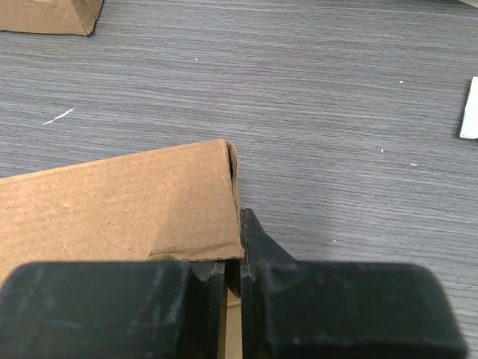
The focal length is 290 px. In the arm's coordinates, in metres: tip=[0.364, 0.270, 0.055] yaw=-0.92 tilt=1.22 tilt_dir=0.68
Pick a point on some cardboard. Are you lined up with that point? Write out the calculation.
Cardboard: at (39, 16)
Going straight down, the gripper lands at: (234, 214)
Gap right in the image ~ -0.157 m
Gap up in the image ~ 0.162 m
Image right, in the arm's axes = (cos(yaw), sin(yaw)) = (cos(-0.92), sin(-0.92)) = (0.606, -0.796)
Image up, in the arm's axes = (-sin(yaw), cos(yaw)) = (0.796, 0.606)
Move = gap right * image right + gap up * image up = -0.157 * (0.606, -0.796) + 0.162 * (0.796, 0.606) = (0.034, 0.223) m
Goal = tip + move = (0.364, 0.270) + (0.034, 0.223) = (0.398, 0.493) m
Length of the move = sqrt(0.034**2 + 0.223**2) = 0.226 m
Lined up (within 0.02 m)? 0.226 >= 0.02, so no
